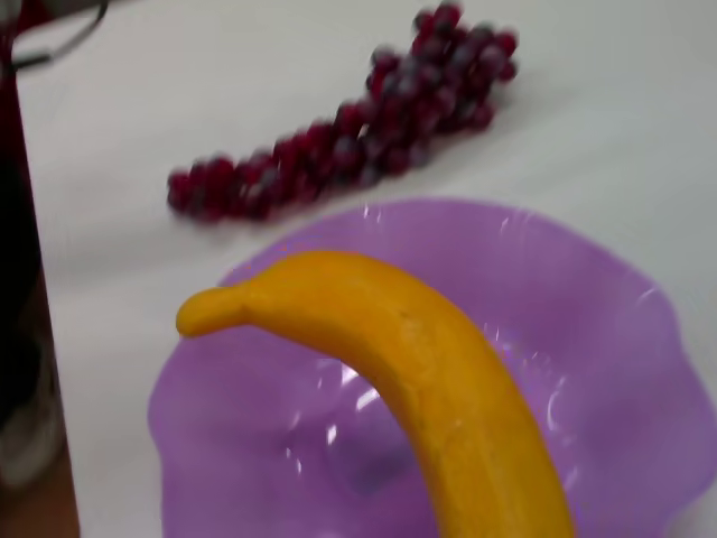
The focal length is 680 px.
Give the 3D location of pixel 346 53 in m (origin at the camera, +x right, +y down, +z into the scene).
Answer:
(-0.016, -0.187, 0.585)

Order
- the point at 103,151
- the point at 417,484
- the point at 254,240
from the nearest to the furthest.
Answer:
the point at 417,484
the point at 254,240
the point at 103,151

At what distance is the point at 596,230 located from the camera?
394 mm

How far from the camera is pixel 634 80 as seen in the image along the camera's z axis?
49.6 centimetres

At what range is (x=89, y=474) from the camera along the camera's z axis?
1.074ft

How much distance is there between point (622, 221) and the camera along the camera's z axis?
0.396 metres

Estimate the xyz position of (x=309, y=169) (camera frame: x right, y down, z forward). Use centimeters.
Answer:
(-3.6, -6.6, 44.1)

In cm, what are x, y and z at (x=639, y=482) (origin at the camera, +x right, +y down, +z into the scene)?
(10.2, 7.9, 25.6)

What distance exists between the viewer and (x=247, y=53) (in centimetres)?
60.8

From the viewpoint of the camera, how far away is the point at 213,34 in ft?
2.104

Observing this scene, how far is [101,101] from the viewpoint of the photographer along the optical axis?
1.907ft

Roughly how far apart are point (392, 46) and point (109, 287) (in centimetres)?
31.7

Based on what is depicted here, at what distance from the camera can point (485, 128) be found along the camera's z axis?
0.480 metres

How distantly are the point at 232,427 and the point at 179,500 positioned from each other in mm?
44

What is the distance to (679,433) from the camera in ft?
0.817

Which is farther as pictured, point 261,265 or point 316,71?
point 316,71

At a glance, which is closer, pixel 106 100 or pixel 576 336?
pixel 576 336

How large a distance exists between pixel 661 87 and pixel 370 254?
279 mm

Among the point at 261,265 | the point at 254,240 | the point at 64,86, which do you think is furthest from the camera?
the point at 64,86

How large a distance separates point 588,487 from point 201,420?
16.2cm

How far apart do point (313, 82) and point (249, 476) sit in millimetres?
364

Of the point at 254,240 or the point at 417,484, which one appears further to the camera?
the point at 254,240
